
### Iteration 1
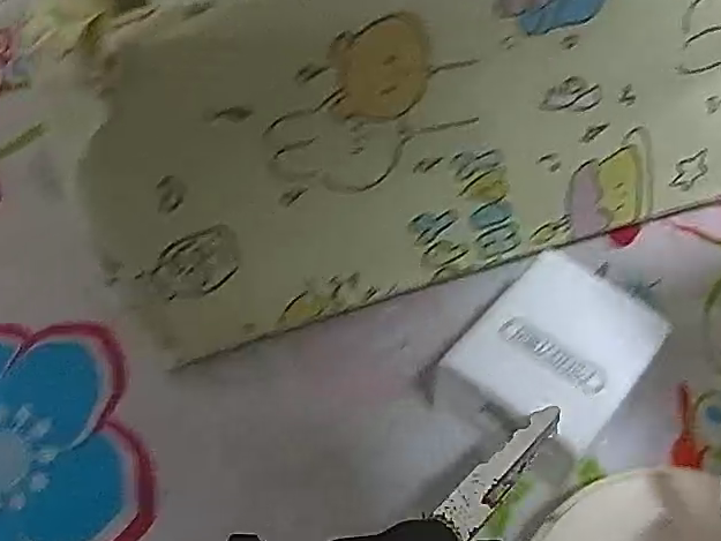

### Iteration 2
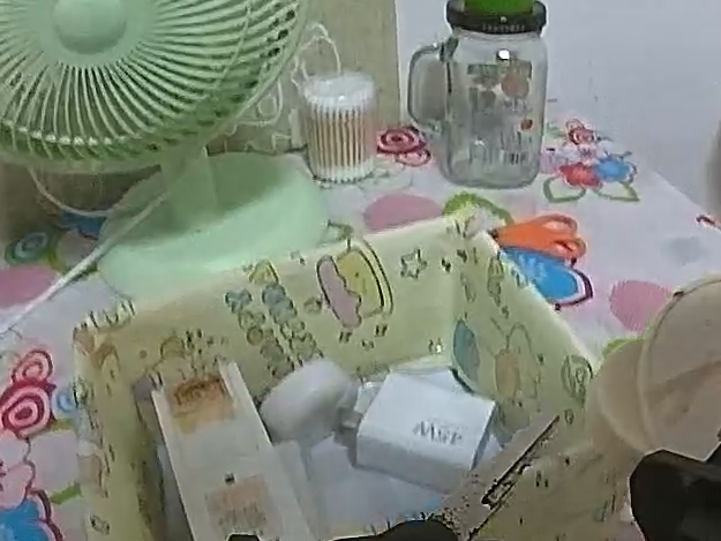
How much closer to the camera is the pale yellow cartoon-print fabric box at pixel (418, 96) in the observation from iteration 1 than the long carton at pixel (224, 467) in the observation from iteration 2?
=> 154 mm.
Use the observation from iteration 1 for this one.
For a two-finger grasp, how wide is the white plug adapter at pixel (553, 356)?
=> 39 mm.
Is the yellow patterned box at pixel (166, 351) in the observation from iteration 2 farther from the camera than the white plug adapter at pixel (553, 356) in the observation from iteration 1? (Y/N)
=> Y.
